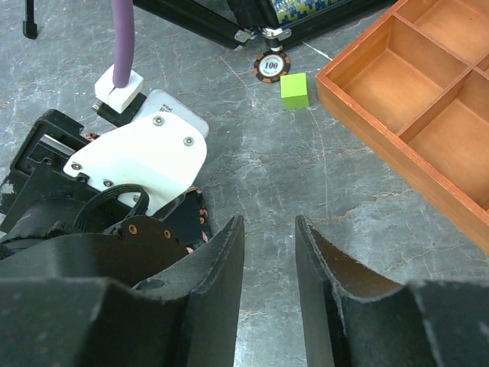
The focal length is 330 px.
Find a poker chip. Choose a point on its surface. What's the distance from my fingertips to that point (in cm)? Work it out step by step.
Where the fingertips would meet: at (269, 221), depth ≈ 15.0 cm
Poker chip: at (273, 61), depth ≈ 35.5 cm
Forward = object depth - fingertip depth = 35.5 - 15.0 = 20.5 cm
Right of the fingertips ≈ 0.2 cm
Down from the fingertips ≈ -14.9 cm
Straight-line distance = sqrt(forward^2 + right^2 + down^2) = sqrt(20.5^2 + 0.2^2 + (-14.9)^2) = 25.3 cm
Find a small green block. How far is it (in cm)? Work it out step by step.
Location: (293, 80)
Opposite edges: (292, 74), (296, 108)
Size in pixels = sqrt((296 - 292)^2 + (108 - 74)^2) = 34 px
True size ≈ 3.2 cm
Distance = focal length * true size / size in pixels = 330 * 3.2 / 34 = 31.1 cm
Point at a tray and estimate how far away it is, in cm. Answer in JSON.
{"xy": [459, 87], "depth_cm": 27.7}
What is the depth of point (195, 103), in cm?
36.7
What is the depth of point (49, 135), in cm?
19.6
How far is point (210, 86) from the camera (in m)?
0.37
